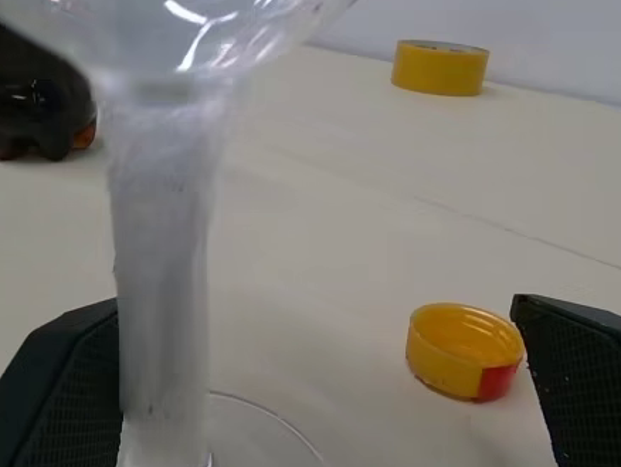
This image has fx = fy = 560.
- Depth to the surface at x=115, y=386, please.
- 3.1 inches
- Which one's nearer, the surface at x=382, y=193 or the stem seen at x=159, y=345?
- the stem seen at x=159, y=345
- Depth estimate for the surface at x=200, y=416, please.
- 3.9 inches
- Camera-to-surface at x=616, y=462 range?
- 2.9 inches
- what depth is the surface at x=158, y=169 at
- 2.8 inches
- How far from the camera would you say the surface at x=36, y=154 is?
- 11.6 inches
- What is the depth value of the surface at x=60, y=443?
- 2.4 inches
